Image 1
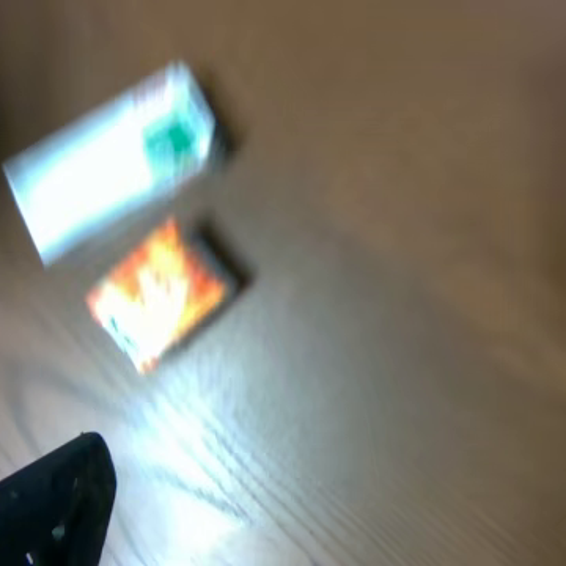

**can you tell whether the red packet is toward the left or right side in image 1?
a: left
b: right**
a

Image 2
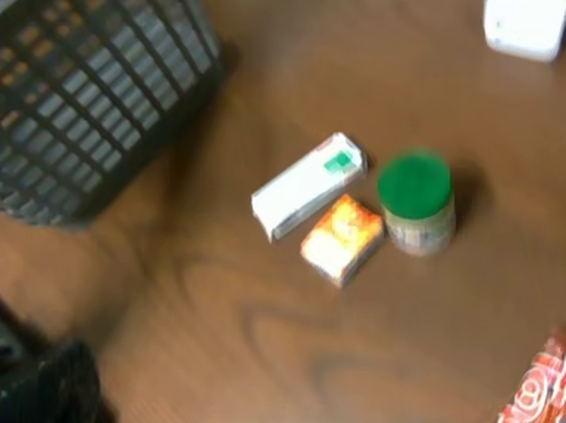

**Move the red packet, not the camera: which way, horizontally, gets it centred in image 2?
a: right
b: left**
b

